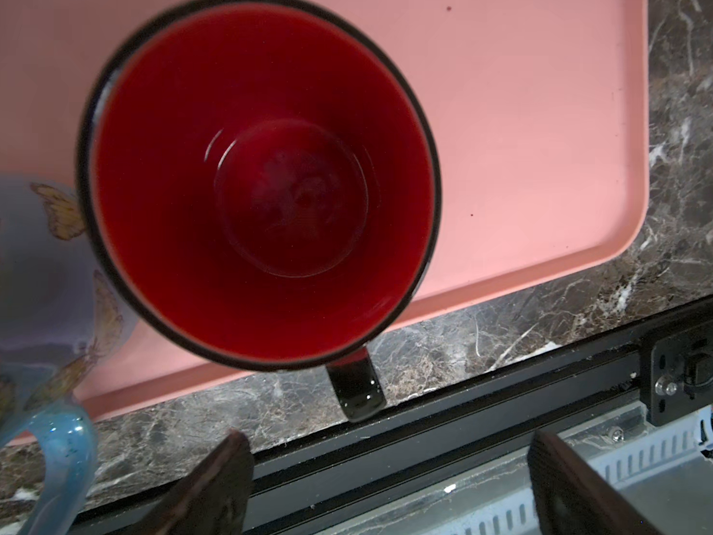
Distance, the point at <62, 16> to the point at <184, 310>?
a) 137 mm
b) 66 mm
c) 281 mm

a

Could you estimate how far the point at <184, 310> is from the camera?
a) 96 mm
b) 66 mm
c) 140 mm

a

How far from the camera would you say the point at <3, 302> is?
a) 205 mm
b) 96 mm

b

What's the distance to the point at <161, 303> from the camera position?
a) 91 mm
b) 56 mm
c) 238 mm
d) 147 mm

a

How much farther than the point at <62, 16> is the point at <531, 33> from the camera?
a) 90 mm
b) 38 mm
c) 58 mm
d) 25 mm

d

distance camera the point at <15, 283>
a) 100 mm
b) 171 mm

a

